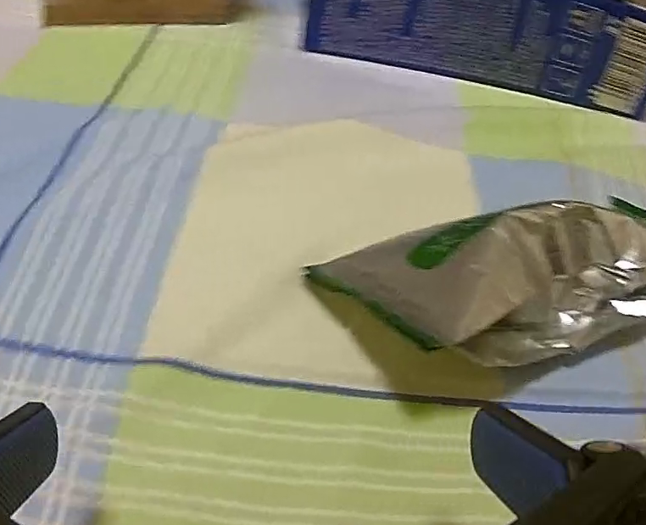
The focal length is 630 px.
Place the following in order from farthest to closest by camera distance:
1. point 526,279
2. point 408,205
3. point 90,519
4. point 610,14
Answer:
point 610,14
point 408,205
point 526,279
point 90,519

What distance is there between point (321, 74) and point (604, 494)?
1.183 ft

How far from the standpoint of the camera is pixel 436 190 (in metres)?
0.334

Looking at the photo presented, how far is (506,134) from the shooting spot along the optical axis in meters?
0.391

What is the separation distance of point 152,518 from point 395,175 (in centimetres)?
21.9

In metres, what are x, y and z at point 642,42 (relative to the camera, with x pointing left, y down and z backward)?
(-0.239, -0.160, -0.406)

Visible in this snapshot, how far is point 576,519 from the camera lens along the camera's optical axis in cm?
7.5

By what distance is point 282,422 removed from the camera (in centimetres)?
21.9

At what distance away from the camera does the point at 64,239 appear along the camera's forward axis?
0.853ft

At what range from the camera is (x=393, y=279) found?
242mm

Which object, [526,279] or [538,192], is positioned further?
[538,192]

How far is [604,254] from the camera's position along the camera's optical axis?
10.62 inches

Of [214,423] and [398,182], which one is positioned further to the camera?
[398,182]

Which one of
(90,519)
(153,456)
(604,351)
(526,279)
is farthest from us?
(604,351)

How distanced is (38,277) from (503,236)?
0.190 metres

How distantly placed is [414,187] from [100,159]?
16.3cm

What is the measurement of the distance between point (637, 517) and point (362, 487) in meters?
0.136

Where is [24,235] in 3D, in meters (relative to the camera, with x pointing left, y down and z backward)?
(0.131, -0.012, -0.257)

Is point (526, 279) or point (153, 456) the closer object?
point (153, 456)

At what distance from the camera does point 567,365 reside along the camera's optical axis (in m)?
0.263

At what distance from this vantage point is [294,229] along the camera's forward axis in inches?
11.43

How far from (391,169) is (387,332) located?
0.113 m

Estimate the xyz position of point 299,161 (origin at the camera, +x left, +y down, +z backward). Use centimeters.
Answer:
(1.2, -5.3, -32.9)
